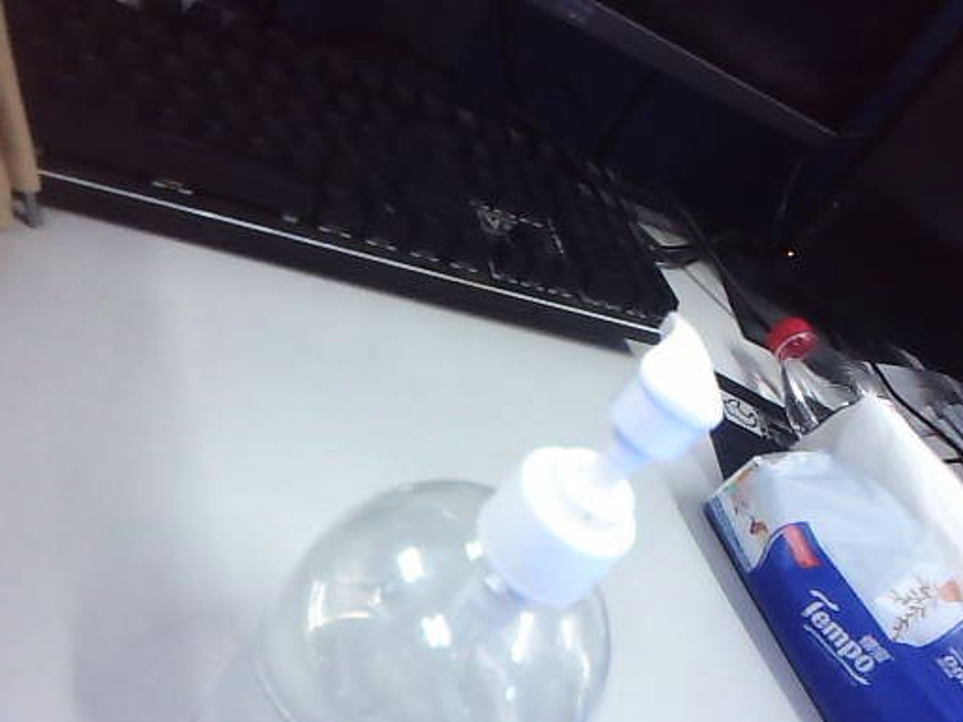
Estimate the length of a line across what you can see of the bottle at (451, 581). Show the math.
Actual size ≈ 7.4 cm
Opposite edges: (351, 514), (604, 683)
Apparent size = √((604 − 351)² + (683 − 514)²) = 304 px
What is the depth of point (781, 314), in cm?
72.1
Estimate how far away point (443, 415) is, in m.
0.391
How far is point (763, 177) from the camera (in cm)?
74.3
